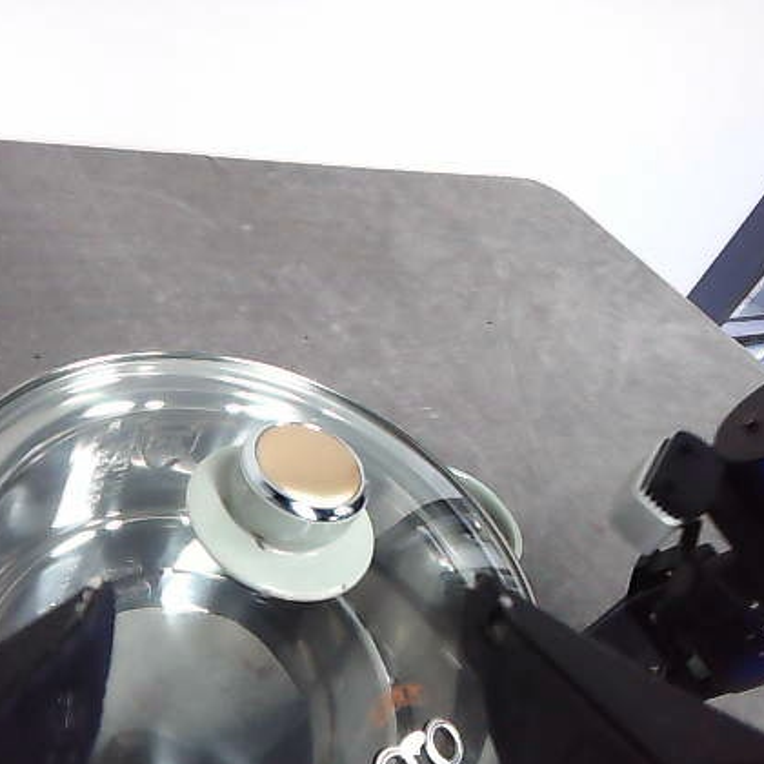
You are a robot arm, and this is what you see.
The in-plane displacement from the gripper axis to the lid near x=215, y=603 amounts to 3.8 centimetres left and 15.1 centimetres down.
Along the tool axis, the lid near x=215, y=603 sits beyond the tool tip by 24.4 centimetres.
